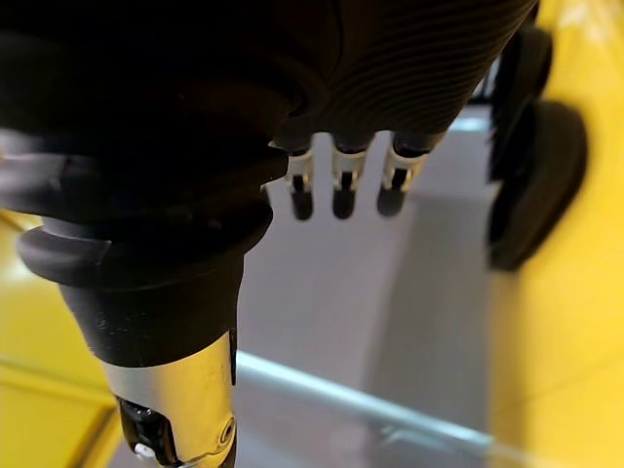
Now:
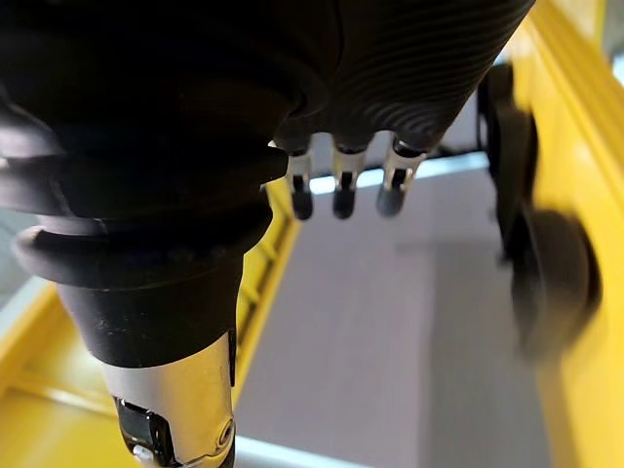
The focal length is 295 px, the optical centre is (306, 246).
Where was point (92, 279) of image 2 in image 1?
on the gripper
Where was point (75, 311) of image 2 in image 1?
on the gripper
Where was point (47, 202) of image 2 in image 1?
on the gripper
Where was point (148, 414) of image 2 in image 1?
on the gripper
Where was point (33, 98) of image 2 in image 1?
on the gripper
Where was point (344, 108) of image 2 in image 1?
on the gripper
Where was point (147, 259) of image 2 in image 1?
on the gripper
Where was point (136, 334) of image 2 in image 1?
on the gripper
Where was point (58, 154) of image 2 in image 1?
on the gripper
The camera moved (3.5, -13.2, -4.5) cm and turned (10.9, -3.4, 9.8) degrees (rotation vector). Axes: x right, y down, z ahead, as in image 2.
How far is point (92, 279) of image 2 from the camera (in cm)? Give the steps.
Same point in image 1: it moves with the camera, so can't triangulate
Depth ≈ 5.4 cm
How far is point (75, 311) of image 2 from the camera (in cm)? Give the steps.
Same point in image 1: it moves with the camera, so can't triangulate
Depth ≈ 6.2 cm
